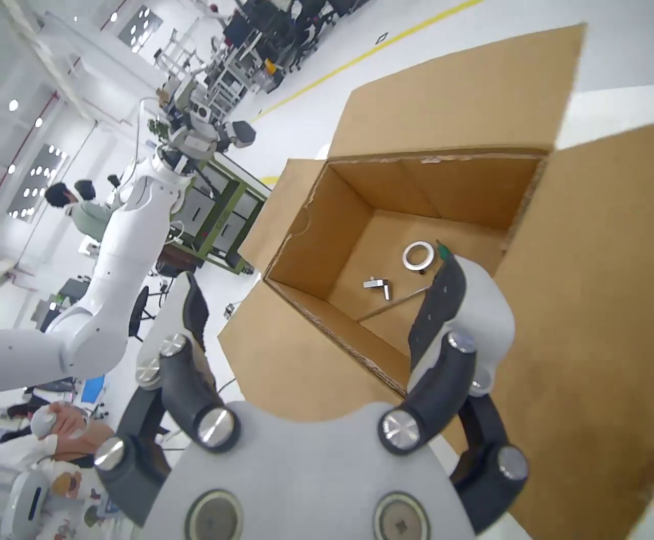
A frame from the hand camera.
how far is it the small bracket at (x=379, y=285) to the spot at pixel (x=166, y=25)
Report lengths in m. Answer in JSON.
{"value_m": 6.82}
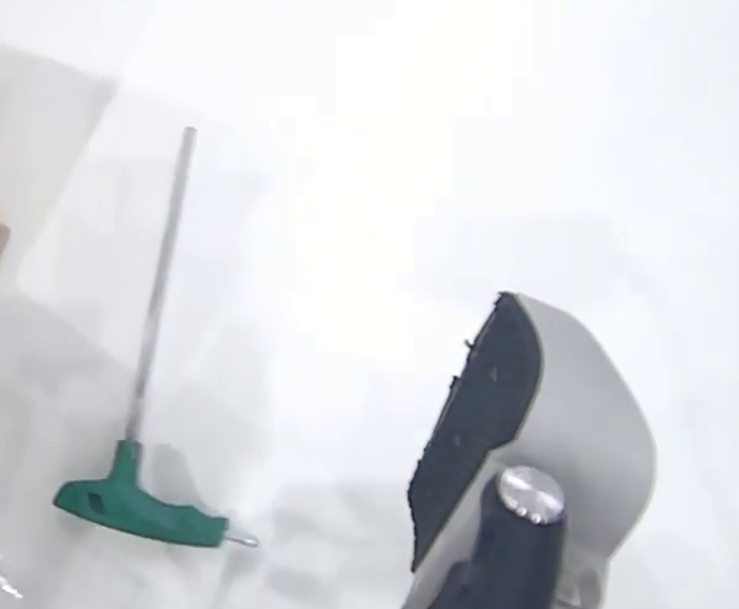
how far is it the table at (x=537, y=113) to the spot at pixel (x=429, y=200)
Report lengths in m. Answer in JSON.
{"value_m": 0.06}
